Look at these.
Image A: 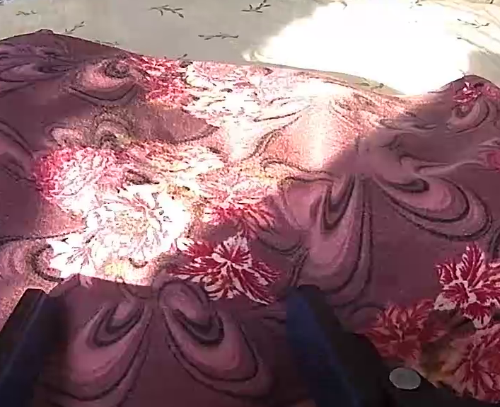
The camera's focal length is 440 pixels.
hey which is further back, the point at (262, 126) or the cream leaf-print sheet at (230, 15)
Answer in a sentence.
The cream leaf-print sheet at (230, 15) is further.
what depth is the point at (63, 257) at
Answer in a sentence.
It's about 116 mm away.
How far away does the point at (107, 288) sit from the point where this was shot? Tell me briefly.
Around 111 mm.
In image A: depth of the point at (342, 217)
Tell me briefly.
125 mm, roughly.
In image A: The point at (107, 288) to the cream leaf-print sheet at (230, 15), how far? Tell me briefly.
roughly 244 mm
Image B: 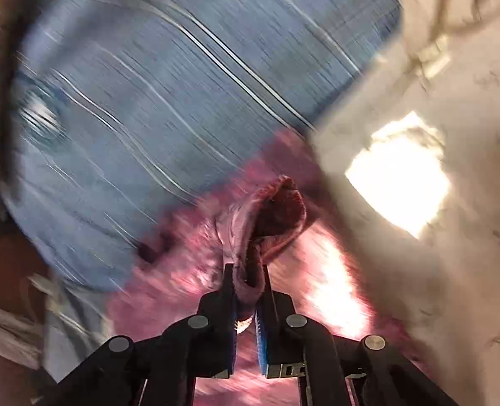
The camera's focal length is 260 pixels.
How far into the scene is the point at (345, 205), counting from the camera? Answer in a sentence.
It's roughly 172 mm from the lens.
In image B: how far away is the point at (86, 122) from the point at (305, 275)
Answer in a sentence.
My estimate is 295 mm.
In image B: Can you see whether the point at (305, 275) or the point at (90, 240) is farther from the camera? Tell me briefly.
the point at (90, 240)
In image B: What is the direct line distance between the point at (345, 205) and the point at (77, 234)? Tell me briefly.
448 mm
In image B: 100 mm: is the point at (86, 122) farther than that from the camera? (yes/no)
Yes.
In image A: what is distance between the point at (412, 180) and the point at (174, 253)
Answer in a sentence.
My estimate is 76 mm.
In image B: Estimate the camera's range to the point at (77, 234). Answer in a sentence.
I'd say 397 mm.
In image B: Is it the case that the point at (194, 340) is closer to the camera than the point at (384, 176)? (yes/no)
Yes.
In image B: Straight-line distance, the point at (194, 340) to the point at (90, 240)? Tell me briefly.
Approximately 423 mm.
